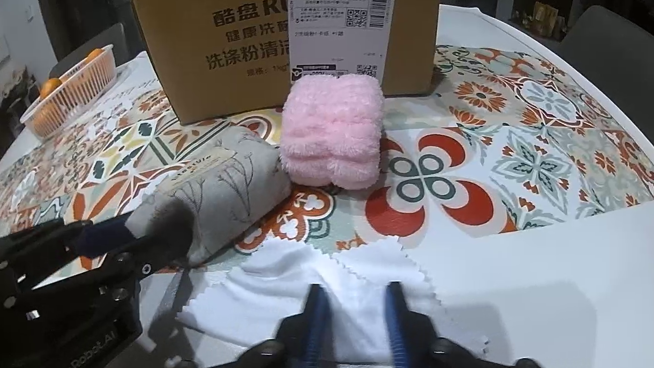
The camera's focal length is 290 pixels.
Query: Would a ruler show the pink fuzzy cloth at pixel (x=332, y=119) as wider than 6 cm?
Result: no
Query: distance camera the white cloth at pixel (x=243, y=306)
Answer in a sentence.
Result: The camera depth at the white cloth at pixel (x=243, y=306) is 12.6 cm.
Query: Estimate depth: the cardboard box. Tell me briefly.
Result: The cardboard box sits 14.3 cm from the camera.
